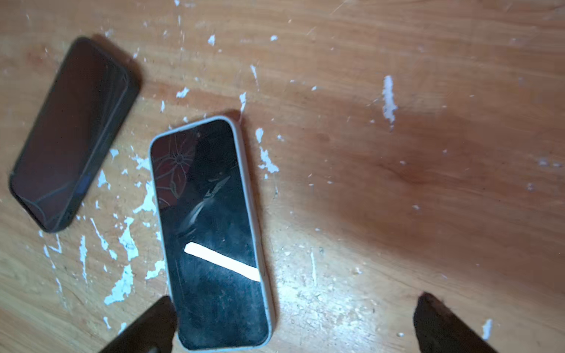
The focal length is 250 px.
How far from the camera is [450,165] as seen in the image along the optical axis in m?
0.147

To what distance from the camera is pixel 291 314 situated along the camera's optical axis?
176mm

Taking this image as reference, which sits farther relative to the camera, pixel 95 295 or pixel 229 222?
pixel 95 295

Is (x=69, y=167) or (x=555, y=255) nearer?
(x=555, y=255)

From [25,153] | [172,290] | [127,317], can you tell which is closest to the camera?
[172,290]

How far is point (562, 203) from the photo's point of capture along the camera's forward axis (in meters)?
0.131

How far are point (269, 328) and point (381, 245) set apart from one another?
8.9 cm

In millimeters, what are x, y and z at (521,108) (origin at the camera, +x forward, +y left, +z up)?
(136, -139, 37)

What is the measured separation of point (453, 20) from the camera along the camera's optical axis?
0.475 ft

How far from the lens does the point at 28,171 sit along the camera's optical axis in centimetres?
23.5

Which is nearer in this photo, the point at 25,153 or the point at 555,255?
the point at 555,255

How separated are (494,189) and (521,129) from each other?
1.41 inches

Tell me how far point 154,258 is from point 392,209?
184mm

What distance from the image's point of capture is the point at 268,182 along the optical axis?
180 millimetres

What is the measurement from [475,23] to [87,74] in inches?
11.33

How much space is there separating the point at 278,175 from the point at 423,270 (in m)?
0.108

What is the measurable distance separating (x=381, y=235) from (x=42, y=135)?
290 mm

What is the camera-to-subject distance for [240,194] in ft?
0.571

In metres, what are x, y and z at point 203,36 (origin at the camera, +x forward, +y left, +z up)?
(0.194, 0.061, 0.102)

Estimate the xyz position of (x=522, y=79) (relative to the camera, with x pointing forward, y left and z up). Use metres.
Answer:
(0.135, -0.140, 0.053)

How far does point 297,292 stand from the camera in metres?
0.175

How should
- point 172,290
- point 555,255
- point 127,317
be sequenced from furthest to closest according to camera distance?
point 127,317
point 172,290
point 555,255

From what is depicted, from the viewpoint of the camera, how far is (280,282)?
178 mm
